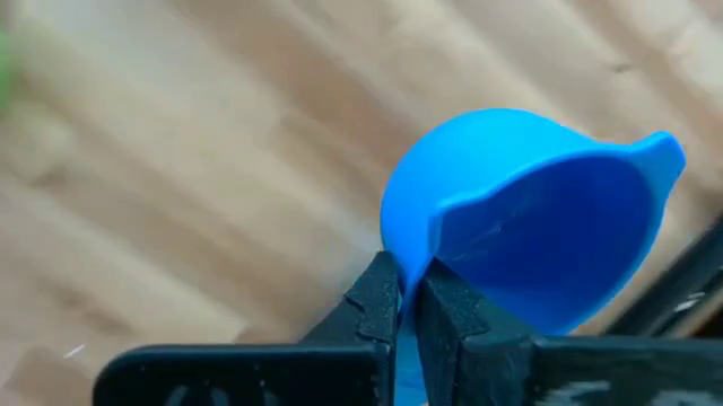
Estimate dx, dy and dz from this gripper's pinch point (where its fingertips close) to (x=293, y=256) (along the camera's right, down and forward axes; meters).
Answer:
(-0.057, 0.014, 0.119)

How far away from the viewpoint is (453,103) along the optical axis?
0.209 m

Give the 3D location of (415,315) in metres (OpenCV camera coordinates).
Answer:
(0.011, 0.027, 0.088)

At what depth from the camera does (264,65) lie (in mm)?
198

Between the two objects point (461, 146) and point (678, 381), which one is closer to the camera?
point (678, 381)

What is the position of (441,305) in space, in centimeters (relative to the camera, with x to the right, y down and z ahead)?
(1.4, 2.0, 7.1)

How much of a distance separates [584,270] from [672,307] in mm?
172

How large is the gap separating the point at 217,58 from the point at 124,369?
0.637ft

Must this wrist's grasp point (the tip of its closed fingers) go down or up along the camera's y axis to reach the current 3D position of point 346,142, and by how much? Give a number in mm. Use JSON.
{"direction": "up", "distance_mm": 54}

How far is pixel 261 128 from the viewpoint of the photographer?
8.11 inches

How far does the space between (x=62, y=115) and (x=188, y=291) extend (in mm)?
120

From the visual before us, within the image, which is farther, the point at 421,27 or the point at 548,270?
the point at 421,27

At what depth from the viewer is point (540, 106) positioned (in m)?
0.213

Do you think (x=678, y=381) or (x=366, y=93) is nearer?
(x=678, y=381)

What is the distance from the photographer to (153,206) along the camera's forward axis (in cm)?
21.4

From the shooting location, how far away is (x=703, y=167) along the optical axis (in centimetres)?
22.9

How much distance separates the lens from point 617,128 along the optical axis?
21.9 centimetres

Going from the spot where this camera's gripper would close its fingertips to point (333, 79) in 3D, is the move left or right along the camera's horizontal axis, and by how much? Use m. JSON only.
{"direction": "left", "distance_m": 0.029}

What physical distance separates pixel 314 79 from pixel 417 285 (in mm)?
150

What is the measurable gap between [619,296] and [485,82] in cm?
17.5

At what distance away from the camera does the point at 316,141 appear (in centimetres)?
21.0

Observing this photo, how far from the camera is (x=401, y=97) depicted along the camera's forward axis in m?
0.206

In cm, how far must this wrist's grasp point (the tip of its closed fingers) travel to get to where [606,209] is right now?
6.7

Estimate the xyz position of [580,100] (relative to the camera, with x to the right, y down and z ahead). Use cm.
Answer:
(12.4, -6.0, 21.3)

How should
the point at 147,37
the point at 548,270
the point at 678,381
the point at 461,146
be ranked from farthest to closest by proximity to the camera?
1. the point at 147,37
2. the point at 548,270
3. the point at 461,146
4. the point at 678,381

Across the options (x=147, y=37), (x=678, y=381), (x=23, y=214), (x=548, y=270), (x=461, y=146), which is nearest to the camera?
(x=678, y=381)
